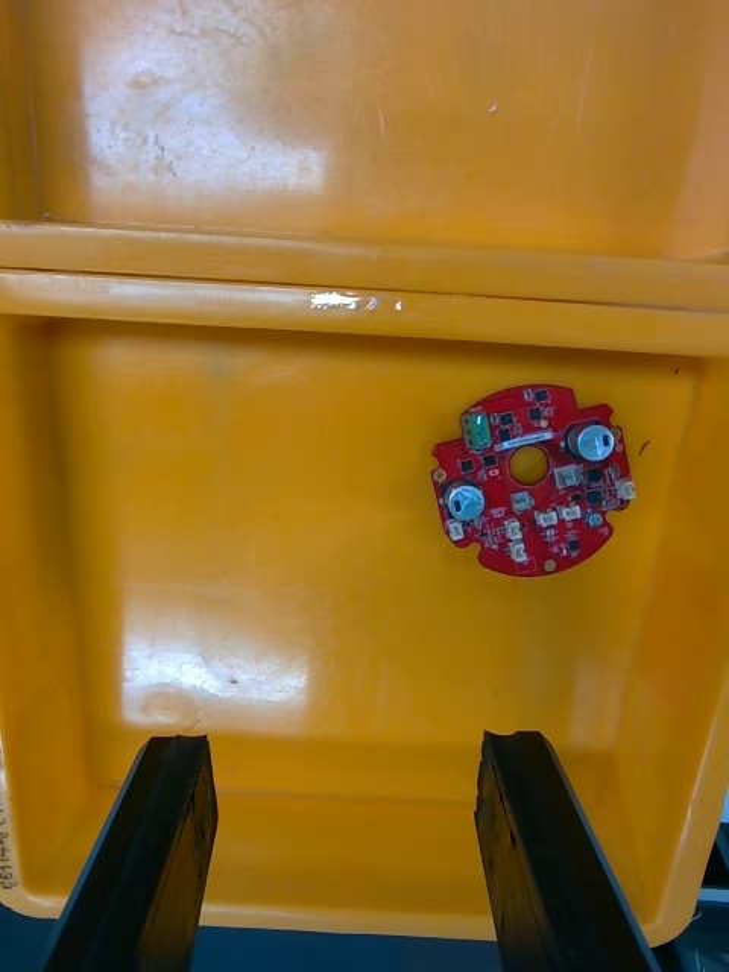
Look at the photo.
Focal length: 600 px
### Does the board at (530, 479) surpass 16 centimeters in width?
no

